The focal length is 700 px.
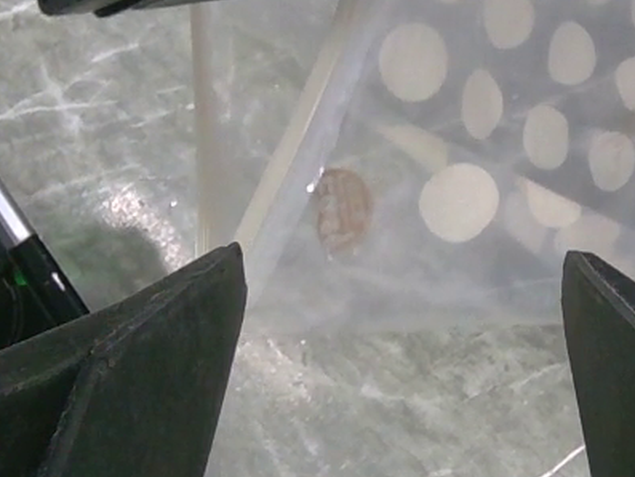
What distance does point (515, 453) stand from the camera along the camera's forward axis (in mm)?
337

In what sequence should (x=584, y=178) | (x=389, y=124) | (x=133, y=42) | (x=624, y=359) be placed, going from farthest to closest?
(x=133, y=42), (x=389, y=124), (x=584, y=178), (x=624, y=359)

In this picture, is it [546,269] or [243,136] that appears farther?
[243,136]

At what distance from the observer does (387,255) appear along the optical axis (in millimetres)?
355

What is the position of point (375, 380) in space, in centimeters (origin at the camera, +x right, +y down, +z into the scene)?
(3.0, 7.0, 35.4)

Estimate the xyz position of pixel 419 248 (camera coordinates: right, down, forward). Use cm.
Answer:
(5.2, 0.5, 35.2)

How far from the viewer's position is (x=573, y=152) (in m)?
0.34

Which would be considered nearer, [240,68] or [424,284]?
[424,284]

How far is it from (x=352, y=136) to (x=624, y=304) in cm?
27.0

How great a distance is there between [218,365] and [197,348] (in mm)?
13

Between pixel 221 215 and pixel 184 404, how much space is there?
0.854 ft

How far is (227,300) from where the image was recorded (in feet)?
0.47

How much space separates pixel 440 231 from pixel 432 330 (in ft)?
0.16

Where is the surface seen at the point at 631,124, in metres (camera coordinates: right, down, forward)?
(0.159, -0.058, 0.331)

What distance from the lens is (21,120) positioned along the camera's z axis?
40.5 centimetres

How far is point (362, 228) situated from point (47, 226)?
0.558 feet

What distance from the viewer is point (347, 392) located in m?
0.36

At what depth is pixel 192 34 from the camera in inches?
15.13

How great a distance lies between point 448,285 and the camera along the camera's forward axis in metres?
0.35

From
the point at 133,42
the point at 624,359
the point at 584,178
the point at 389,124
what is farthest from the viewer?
the point at 133,42

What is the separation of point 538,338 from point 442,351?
48 millimetres

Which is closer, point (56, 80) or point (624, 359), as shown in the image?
point (624, 359)

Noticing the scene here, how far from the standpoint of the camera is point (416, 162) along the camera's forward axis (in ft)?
1.16
